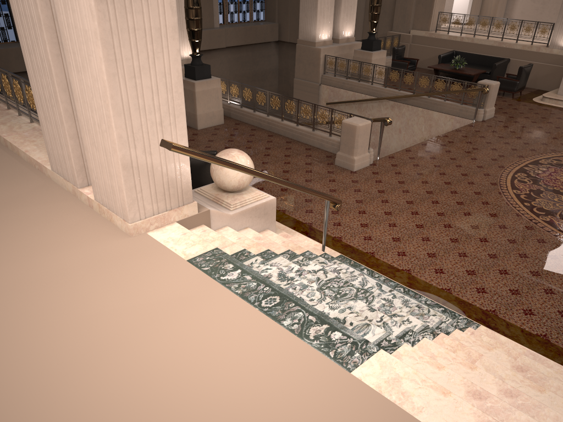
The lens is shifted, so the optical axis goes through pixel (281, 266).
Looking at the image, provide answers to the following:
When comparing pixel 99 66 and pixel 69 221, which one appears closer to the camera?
pixel 99 66

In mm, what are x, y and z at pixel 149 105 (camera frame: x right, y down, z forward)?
(-1110, -1355, 4065)

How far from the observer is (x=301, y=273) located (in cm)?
449

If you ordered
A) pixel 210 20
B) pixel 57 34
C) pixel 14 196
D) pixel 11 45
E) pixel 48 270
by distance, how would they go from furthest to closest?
pixel 210 20
pixel 11 45
pixel 14 196
pixel 57 34
pixel 48 270

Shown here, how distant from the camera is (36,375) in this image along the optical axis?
2989 millimetres

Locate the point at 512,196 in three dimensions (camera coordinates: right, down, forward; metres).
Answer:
(3.70, -1.12, 7.76)

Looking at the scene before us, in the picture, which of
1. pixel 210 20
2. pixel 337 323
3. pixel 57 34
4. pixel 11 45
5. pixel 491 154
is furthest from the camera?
pixel 210 20

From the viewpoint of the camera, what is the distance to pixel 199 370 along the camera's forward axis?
10.0 ft

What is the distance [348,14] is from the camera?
47.0 feet

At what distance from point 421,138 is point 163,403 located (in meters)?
11.4

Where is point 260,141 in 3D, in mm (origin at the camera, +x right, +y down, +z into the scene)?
(-416, -2525, 9772)

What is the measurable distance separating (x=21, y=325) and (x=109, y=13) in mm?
2342

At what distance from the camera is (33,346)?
320 centimetres

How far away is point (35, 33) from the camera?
438 centimetres

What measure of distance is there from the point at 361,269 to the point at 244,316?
7.88 ft

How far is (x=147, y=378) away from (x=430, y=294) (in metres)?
3.54

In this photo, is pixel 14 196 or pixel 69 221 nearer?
pixel 69 221

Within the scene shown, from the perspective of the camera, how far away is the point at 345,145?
8.48 m

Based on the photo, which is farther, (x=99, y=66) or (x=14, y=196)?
(x=14, y=196)

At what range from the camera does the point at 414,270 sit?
5.86 m

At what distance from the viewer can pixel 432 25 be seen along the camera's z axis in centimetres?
1627

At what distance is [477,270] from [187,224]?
352 cm

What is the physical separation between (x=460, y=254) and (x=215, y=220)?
3.21 meters
